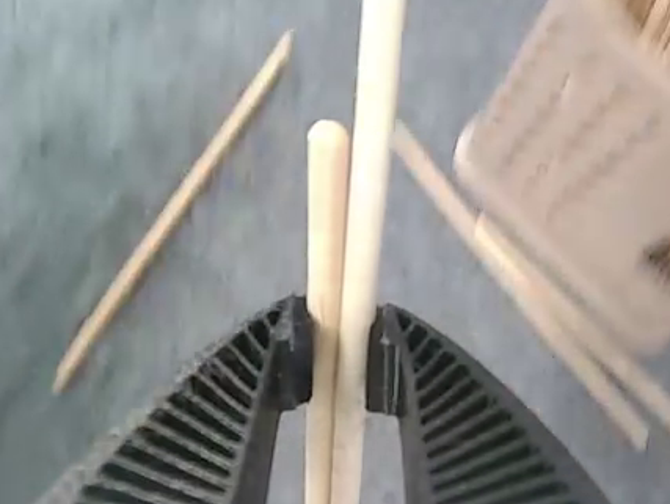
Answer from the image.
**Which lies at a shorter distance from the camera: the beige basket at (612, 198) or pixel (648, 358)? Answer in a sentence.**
That's the beige basket at (612, 198).

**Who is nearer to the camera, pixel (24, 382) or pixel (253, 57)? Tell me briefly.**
Pixel (24, 382), it seems.

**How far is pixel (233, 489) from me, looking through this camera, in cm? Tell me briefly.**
Maybe 9.0 cm.

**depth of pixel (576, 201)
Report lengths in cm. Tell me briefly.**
29.6 cm from the camera.

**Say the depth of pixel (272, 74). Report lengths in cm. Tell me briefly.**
Around 37.4 cm.

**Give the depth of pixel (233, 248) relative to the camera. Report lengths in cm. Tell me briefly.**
34.5 cm, roughly.

